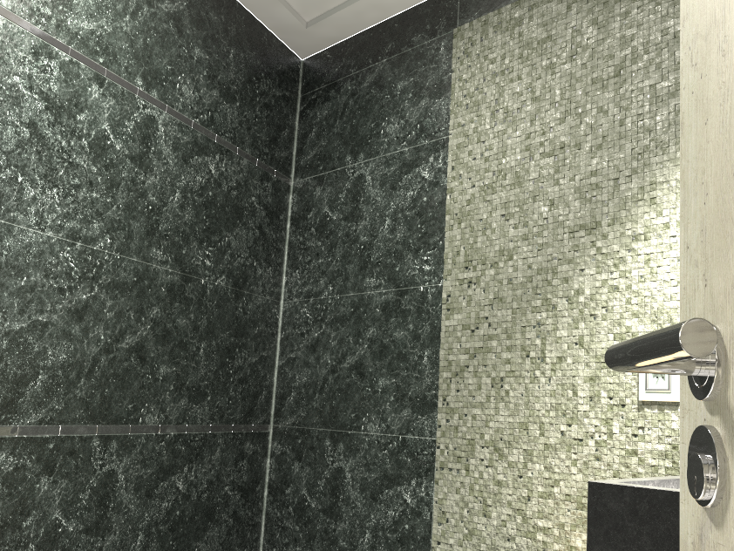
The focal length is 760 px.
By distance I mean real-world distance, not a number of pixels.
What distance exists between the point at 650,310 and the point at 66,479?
1.79m

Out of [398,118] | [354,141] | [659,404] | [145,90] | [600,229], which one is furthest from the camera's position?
[354,141]

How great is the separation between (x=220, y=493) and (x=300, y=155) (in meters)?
1.53

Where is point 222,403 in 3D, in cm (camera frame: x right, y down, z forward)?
(-57, 51, 312)

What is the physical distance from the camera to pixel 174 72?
2.88m

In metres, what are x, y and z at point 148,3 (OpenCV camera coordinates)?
(-0.74, -0.93, 2.75)

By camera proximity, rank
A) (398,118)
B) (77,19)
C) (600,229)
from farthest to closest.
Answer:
(398,118) → (77,19) → (600,229)

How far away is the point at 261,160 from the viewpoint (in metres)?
3.40

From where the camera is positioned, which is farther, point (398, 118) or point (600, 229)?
point (398, 118)

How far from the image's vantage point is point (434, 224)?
2826 mm

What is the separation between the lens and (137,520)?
105 inches

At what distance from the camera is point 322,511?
3069 mm

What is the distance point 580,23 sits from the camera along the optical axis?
243cm

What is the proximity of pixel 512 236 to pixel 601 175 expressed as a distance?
15.0 inches

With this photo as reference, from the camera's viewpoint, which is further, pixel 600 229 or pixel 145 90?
pixel 145 90

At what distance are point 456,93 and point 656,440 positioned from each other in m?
1.49

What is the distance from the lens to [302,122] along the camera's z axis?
3.65 metres

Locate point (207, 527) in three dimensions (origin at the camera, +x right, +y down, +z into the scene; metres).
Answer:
(-0.61, 0.97, 3.01)

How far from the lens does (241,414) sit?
3.23m

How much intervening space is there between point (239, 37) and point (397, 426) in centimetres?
172

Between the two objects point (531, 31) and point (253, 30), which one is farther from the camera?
point (253, 30)

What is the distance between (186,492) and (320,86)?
1855 mm

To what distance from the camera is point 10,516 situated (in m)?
2.22
